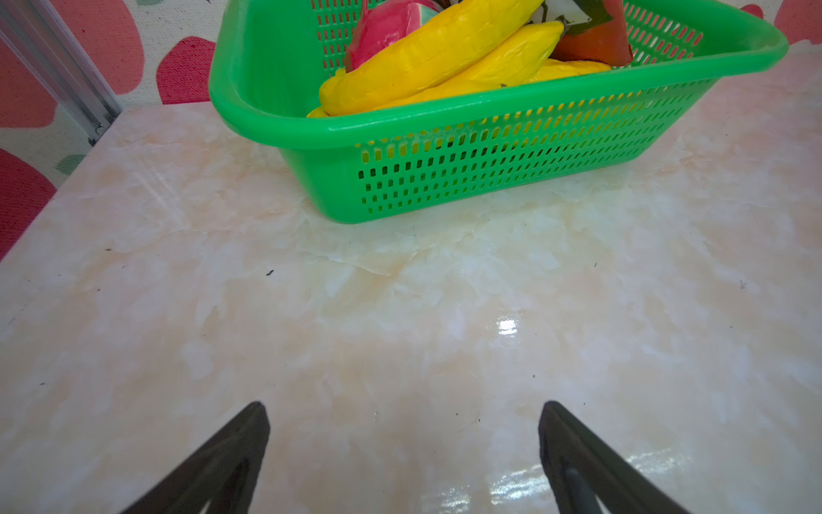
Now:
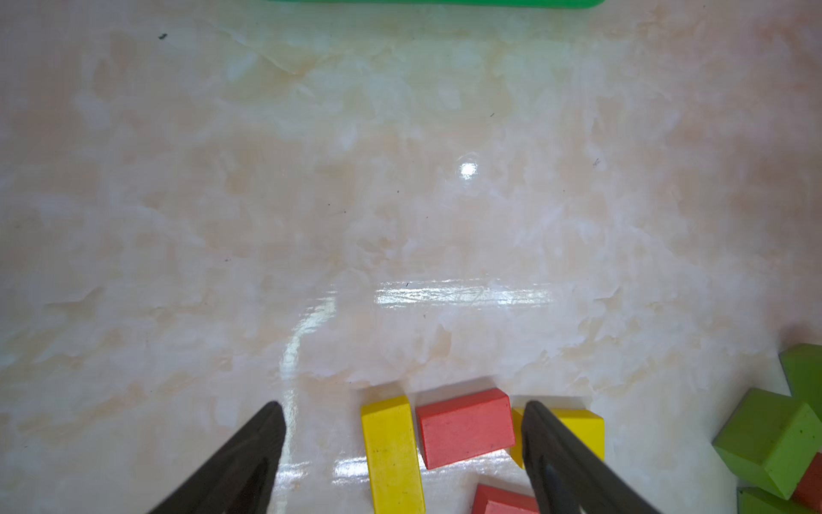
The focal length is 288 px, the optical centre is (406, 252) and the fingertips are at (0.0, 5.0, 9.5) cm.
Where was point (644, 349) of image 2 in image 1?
out of view
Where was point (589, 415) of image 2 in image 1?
out of view
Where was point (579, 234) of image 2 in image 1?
[799, 382]
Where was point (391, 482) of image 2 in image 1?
out of view
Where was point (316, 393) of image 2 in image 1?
out of view
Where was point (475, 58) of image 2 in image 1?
[551, 221]
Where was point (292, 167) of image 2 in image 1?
[403, 373]
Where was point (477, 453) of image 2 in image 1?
out of view
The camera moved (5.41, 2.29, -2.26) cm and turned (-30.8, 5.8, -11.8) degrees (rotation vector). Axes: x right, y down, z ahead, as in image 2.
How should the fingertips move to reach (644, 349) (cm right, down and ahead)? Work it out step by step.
Match in image 1: out of view, so can't triangulate
Depth ≈ 22.2 cm
Right of the camera ≈ 18.4 cm
Down from the camera ≈ 7.0 cm
From the fingertips = (right, down, depth) − fingertips = (18.4, 7.0, 22.2) − (0.0, 5.0, 9.5) = (18.4, 2.0, 12.7) cm
Is that point where the fingertips would close? no
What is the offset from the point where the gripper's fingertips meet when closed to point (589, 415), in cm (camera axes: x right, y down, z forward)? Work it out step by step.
Match in image 1: out of view, so can't triangulate
Depth ≈ 19.7 cm
Right of the camera ≈ 12.6 cm
Down from the camera ≈ 10.5 cm
From the fingertips = (right, down, depth) − fingertips = (12.6, 10.5, 19.7) − (0.0, 5.0, 9.5) = (12.6, 5.5, 10.2) cm
Is that point where the fingertips would close? no
